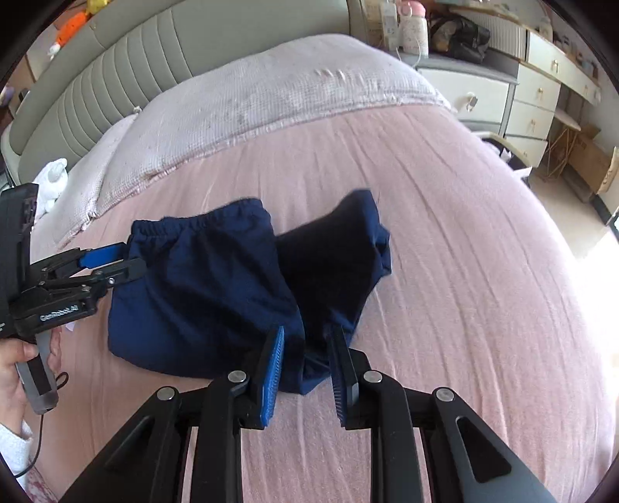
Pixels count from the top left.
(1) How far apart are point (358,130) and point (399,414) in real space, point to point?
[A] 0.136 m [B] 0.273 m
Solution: [B]
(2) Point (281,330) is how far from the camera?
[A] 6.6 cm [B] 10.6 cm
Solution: [B]
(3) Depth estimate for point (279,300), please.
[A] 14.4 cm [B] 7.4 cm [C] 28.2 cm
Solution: [A]
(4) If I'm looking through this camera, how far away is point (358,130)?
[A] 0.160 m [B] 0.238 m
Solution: [B]
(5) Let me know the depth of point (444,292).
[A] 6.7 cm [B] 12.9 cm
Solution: [B]
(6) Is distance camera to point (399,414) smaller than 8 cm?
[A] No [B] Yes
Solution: [B]
